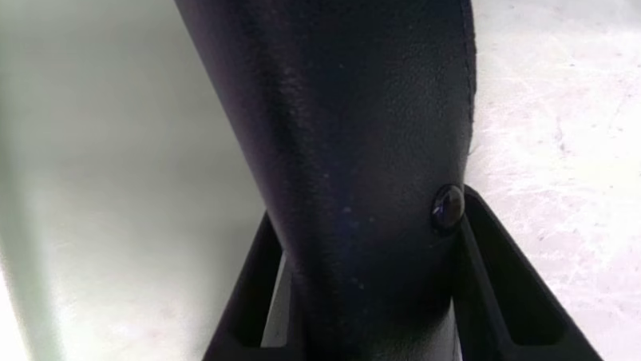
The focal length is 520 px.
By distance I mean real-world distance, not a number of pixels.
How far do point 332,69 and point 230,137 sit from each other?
81 mm

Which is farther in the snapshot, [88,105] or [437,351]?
[88,105]

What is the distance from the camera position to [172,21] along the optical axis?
13.7 cm

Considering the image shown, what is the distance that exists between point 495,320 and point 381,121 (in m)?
0.035

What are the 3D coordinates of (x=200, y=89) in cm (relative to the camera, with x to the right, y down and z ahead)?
(-3.2, -2.4, 14.1)

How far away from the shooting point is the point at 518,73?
0.135m

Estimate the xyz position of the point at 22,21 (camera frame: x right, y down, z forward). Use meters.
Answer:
(-0.079, -0.042, 0.139)

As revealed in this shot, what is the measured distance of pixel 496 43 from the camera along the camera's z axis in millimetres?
133

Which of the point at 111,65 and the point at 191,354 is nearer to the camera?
the point at 111,65

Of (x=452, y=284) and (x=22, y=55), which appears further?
(x=22, y=55)

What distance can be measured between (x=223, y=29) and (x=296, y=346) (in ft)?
0.150

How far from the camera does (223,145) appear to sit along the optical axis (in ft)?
0.477

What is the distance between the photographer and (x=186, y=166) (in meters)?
0.148

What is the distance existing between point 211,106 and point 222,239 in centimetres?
3.9

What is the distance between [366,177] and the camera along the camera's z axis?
0.076 metres

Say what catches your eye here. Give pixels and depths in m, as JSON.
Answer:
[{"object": "pouch", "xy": [349, 91], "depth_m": 0.071}]

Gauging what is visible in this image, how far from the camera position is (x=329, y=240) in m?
0.076

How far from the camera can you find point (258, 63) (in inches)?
2.59
